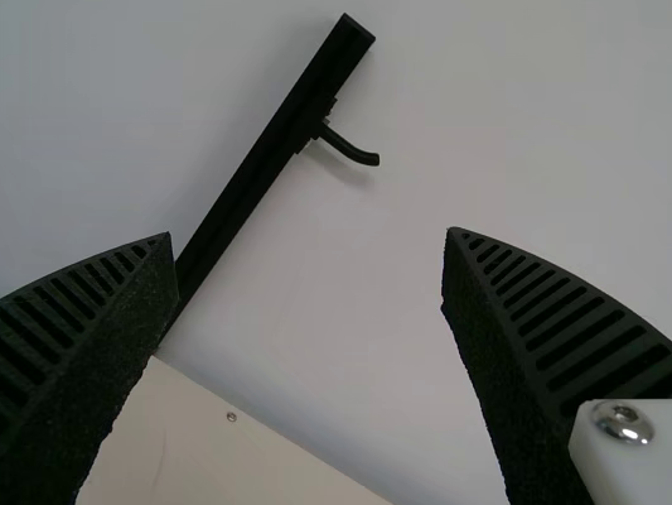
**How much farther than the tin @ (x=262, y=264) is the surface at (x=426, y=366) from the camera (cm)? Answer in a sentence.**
I can't spot any tin.

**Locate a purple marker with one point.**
I can't tell, because I don't see any purple marker.

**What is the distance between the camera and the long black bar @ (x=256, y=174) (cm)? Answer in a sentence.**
The camera sees the long black bar @ (x=256, y=174) at a depth of 53.4 centimetres.

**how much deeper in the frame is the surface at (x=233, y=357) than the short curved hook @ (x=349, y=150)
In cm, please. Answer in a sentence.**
Relative to the camera, the surface at (x=233, y=357) is deeper than the short curved hook @ (x=349, y=150) by 14.3 centimetres.

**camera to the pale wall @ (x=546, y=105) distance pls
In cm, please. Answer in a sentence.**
Relative to the camera, the pale wall @ (x=546, y=105) sits at a depth of 52.4 centimetres.

